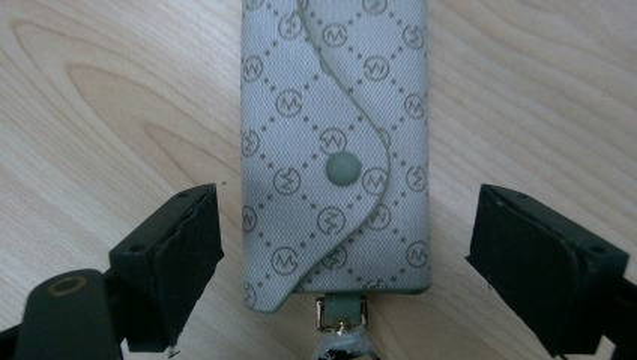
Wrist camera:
Report the depth value at the point at (x=634, y=249).
4.9 inches.
Camera distance of the pouch at (x=335, y=150)?
3.9 inches.
What distance separates the pouch at (x=335, y=150) from the point at (x=305, y=110)?
0.6 inches.
Find the distance between the point at (x=607, y=317) and the camera.
2.4 inches.
Which of the two, the point at (x=328, y=263) or the point at (x=526, y=113), is further from the camera?
The point at (x=526, y=113).
